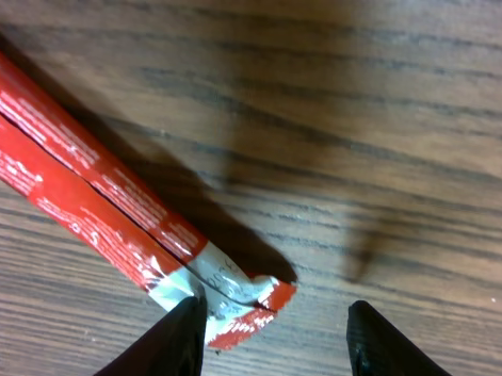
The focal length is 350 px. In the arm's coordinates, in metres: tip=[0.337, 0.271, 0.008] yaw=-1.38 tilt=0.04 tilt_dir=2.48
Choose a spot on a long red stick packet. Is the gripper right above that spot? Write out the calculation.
Long red stick packet: at (9, 127)
Spot straight below the gripper: (279, 296)
Gap right in the image ≈ -0.066 m
Gap up in the image ≈ 0.050 m
Image right, in the arm's axes = (cos(yaw), sin(yaw)) = (cos(-1.38), sin(-1.38)) = (0.190, -0.982)
Image up, in the arm's axes = (-sin(yaw), cos(yaw)) = (0.982, 0.190)
Move = gap right × image right + gap up × image up = -0.066 × (0.190, -0.982) + 0.050 × (0.982, 0.190) = (0.037, 0.074) m
New position = tip + move = (0.337, 0.271) + (0.037, 0.074) = (0.374, 0.345) m
Length of the move = √(0.037² + 0.074²) = 0.083 m
Lined up (within 0.02 m)? 0.083 ≥ 0.02, so no
